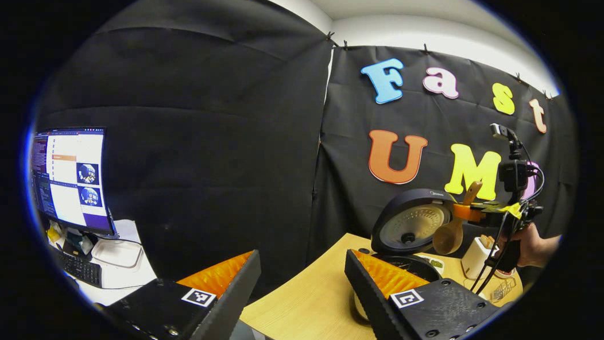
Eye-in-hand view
| the point at <363, 233> distance from lens | 94.6 cm |
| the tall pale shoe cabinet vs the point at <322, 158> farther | No tall pale shoe cabinet in this image |
| rice cooker (x, y) | <411, 227> |
| table pixel | <305, 311> |
